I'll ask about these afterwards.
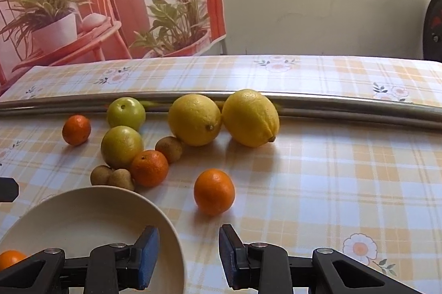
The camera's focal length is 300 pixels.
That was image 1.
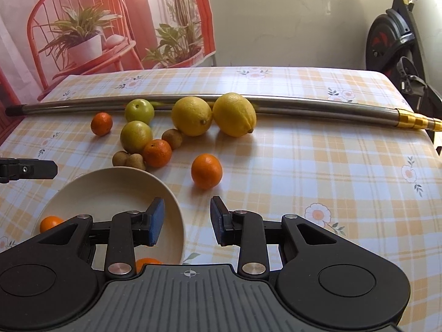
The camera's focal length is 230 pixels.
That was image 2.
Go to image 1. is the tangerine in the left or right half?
left

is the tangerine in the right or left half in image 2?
left

